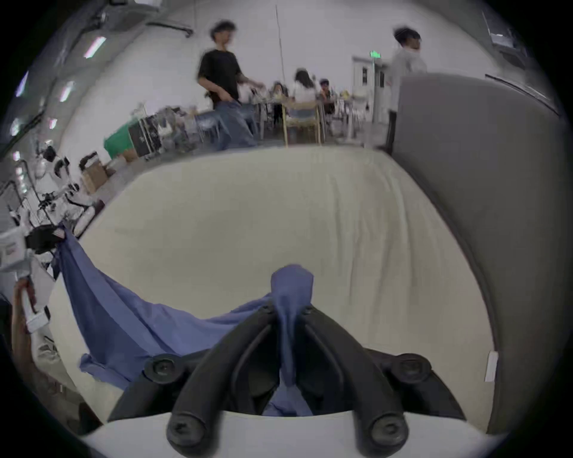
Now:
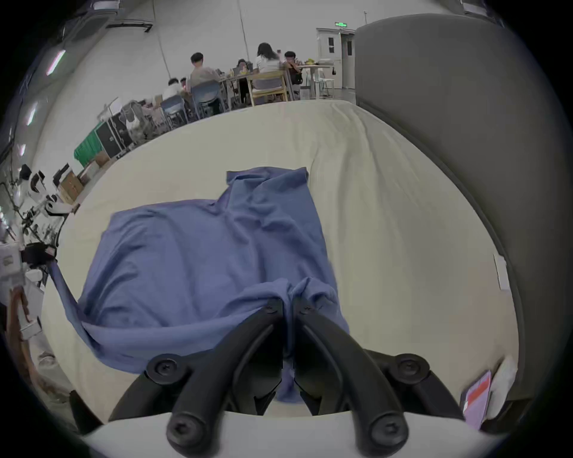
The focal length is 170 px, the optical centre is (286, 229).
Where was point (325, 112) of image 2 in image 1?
[364, 172]
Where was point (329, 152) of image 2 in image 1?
[369, 238]
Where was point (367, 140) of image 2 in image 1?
[405, 222]
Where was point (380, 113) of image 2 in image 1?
[417, 177]
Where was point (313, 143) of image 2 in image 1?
[354, 222]
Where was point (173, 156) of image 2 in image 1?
[207, 197]
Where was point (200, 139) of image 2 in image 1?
[236, 182]
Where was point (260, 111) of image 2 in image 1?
[298, 156]
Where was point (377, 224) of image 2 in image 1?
[399, 330]
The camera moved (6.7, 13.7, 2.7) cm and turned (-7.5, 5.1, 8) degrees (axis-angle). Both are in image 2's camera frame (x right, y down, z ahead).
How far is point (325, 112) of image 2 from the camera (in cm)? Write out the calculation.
In image 1: (364, 172)
Lens distortion: too large to triangulate
Depth by eye ≈ 62.5 cm
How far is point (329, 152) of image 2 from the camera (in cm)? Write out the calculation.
In image 1: (369, 238)
Lens distortion: too large to triangulate
Depth by eye ≈ 39.6 cm
